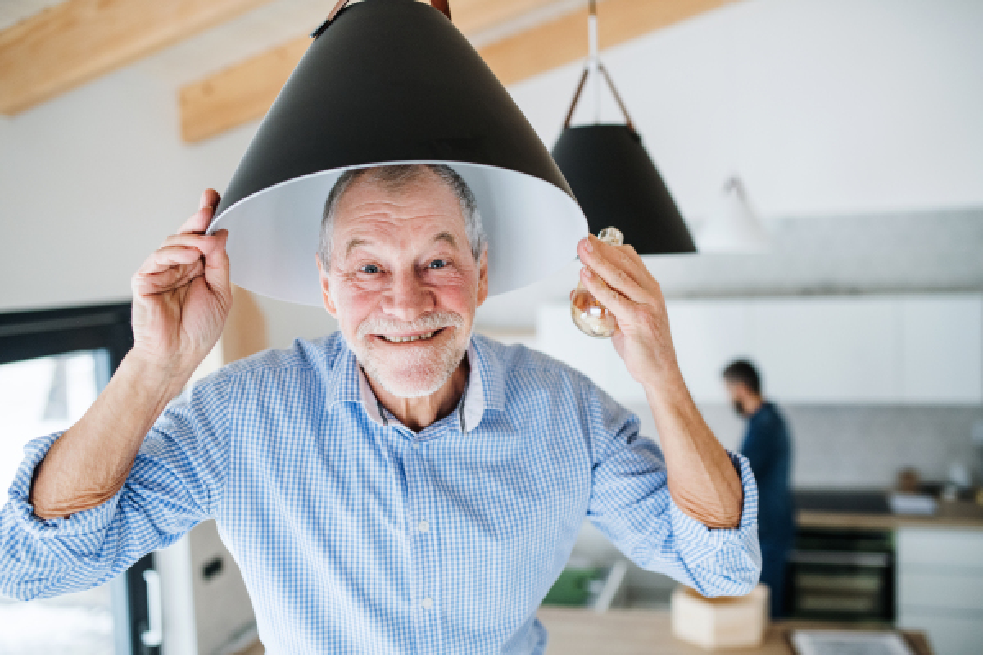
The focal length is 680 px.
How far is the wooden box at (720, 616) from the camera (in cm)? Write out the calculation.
Endpoints: (671, 617), (769, 616)
Real size ≈ 35.8 cm
Size in pixels = sqrt((769 - 671)^2 + (617 - 616)^2) = 98 px
Depth = focal length * real size / size in pixels = 680 * 35.8 / 98 = 248.4 cm
